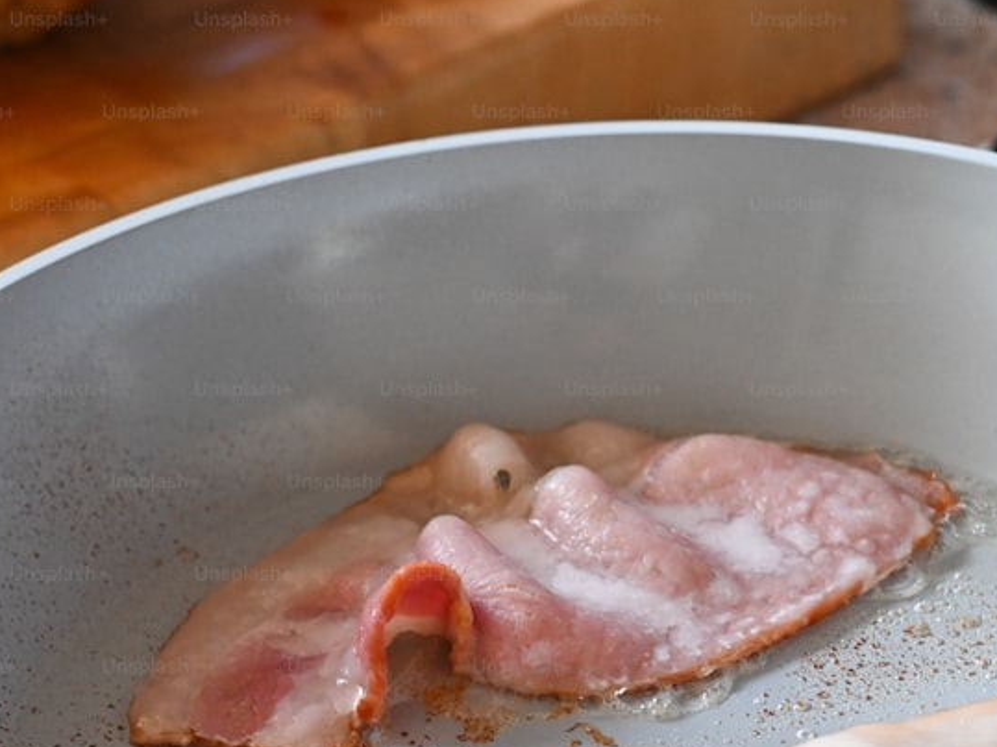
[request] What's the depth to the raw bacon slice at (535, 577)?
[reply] 18.6 inches.
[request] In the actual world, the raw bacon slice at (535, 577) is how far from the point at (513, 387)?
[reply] 2.1 inches.
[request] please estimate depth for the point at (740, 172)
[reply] 19.7 inches.
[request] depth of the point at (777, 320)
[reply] 20.0 inches.
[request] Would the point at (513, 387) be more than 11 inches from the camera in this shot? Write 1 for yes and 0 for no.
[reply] 1
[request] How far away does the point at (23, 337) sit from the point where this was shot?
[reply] 18.6 inches.
